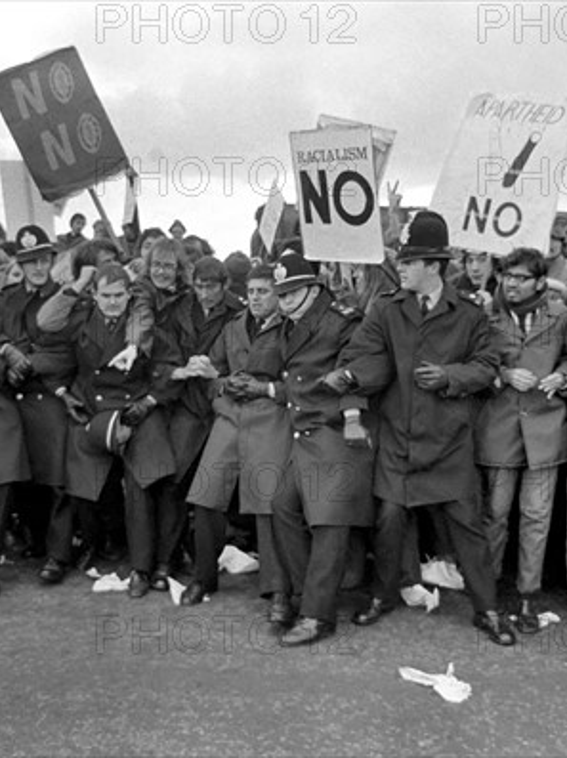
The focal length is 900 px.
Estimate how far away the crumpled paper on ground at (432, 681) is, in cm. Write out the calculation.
Opposite edges: (399, 667), (466, 701)
Actual size ≈ 37.6 cm
Size in pixels = sqrt((466 - 399)^2 + (701 - 667)^2) = 75 px
Depth = focal length * actual size / size in pixels = 900 * 37.6 / 75 = 451.2 cm
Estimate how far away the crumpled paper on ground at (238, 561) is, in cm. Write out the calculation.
Opposite edges: (217, 561), (258, 561)
Actual size ≈ 29.1 cm
Size in pixels = 258 - 217 = 41 px
Depth = focal length * actual size / size in pixels = 900 * 29.1 / 41 = 638.8 cm
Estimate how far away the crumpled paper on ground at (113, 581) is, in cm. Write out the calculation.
Opposite edges: (92, 584), (130, 581)
Actual size ≈ 25.4 cm
Size in pixels = sqrt((130 - 92)^2 + (584 - 581)^2) = 38 px
Depth = focal length * actual size / size in pixels = 900 * 25.4 / 38 = 601.6 cm
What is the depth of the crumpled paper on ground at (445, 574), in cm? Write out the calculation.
Opposite edges: (420, 568), (463, 580)
Actual size ≈ 30.0 cm
Size in pixels = sqrt((463 - 420)^2 + (580 - 568)^2) = 45 px
Depth = focal length * actual size / size in pixels = 900 * 30.0 / 45 = 600.0 cm
